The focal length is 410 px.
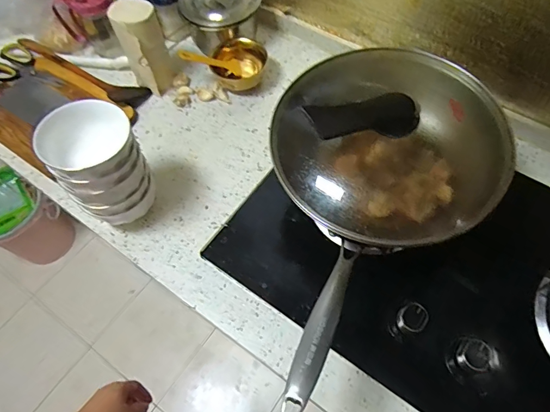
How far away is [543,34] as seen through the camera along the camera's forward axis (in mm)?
595

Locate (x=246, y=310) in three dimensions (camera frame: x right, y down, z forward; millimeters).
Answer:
(-44, 160, 641)

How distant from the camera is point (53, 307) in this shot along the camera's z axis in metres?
1.51

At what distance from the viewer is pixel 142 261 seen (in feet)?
2.25

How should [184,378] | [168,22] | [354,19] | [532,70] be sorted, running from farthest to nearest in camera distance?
[184,378]
[168,22]
[354,19]
[532,70]

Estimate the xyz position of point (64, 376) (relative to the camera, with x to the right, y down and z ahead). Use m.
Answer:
(-0.677, 0.549, 1.385)

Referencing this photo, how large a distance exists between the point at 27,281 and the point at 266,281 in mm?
1232

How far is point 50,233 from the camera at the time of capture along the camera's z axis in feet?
4.79

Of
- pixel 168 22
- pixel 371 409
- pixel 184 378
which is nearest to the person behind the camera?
pixel 371 409

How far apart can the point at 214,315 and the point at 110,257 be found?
1036 millimetres

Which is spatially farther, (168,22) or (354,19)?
(168,22)

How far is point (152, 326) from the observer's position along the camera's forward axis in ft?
4.65

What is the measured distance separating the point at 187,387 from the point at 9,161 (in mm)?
869

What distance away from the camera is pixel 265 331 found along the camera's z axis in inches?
24.46

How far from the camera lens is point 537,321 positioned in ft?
1.93

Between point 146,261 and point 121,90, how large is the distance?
0.36 meters

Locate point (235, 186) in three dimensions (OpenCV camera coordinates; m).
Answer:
(-0.070, -0.036, 0.741)

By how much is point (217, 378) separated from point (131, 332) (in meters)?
0.33

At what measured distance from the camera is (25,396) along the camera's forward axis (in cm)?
135.6

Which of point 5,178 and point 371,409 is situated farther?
point 5,178

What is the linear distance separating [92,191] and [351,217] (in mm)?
368

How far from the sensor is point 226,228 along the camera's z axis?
0.70 metres
